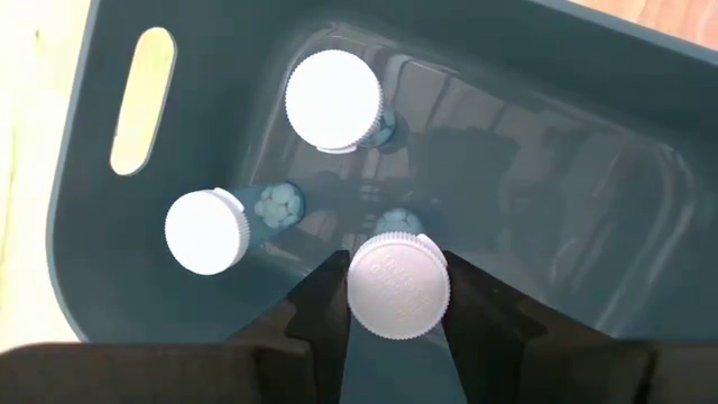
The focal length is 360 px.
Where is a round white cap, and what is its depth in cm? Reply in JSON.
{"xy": [397, 284], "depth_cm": 9.1}
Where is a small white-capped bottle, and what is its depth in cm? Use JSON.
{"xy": [342, 119], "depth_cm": 9.7}
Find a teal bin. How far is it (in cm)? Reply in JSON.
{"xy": [544, 157], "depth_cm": 14.6}
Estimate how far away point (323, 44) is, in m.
0.156
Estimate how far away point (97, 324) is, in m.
0.107
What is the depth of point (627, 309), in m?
0.147
